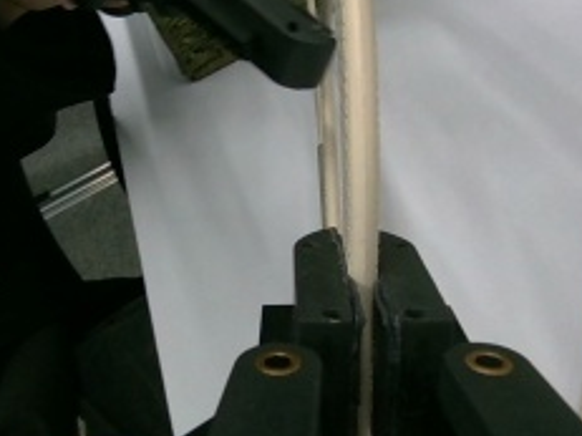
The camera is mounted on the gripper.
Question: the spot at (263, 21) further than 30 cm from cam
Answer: No.

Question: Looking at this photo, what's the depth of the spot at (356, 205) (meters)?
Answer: I'd estimate 0.087 m.

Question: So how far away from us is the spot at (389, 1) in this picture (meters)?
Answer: Estimated at 0.339 m.

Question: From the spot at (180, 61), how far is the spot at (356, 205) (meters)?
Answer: 0.291 m

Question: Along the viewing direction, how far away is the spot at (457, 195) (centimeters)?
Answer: 23.5 cm, roughly.

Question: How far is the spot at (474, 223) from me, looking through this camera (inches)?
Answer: It's 8.8 in away.

